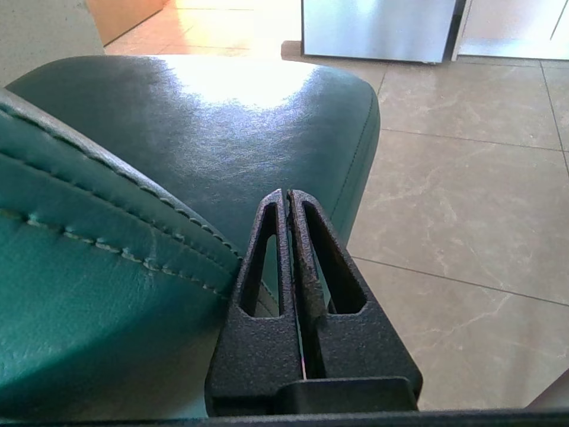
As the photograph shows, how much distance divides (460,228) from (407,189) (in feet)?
0.630

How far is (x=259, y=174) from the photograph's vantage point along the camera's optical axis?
27.9 centimetres

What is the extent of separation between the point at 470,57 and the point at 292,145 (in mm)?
1794

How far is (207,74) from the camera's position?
42.4 centimetres

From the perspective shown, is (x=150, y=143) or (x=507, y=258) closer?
(x=150, y=143)

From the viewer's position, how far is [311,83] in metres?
0.387

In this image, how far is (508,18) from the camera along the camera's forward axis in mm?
1567

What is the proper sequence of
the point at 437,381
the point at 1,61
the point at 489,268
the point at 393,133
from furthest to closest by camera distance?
1. the point at 393,133
2. the point at 489,268
3. the point at 437,381
4. the point at 1,61

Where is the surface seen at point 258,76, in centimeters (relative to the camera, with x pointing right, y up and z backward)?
(-2.8, 14.8, -40.9)

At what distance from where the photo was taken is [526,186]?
1.160 meters

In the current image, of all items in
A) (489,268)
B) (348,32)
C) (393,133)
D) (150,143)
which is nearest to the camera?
(150,143)

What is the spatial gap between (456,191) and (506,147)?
1.005ft

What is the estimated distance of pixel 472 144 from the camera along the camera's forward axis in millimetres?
1317

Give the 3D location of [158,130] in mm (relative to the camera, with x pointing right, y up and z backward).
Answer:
(-116, 76, -340)

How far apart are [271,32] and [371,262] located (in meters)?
1.646

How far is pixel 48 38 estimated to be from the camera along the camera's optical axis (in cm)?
66.1

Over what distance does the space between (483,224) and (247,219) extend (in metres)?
0.986

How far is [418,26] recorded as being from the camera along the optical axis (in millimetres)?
1606

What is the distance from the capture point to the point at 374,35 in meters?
1.684

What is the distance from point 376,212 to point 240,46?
1375mm

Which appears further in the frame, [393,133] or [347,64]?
[347,64]

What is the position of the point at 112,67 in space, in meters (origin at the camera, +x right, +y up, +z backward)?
(-0.213, 0.181, -0.455)

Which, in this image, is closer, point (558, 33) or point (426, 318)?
point (426, 318)
